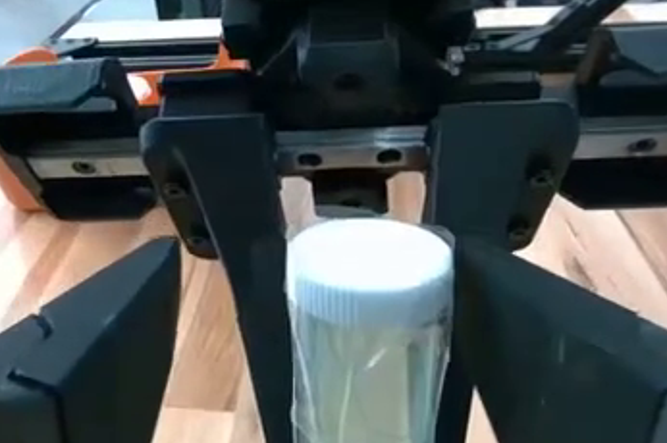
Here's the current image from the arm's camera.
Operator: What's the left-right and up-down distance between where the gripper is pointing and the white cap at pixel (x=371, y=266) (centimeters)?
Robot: 0.5 centimeters to the right / 0.8 centimeters up
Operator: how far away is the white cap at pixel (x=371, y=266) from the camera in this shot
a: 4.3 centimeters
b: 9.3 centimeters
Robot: b
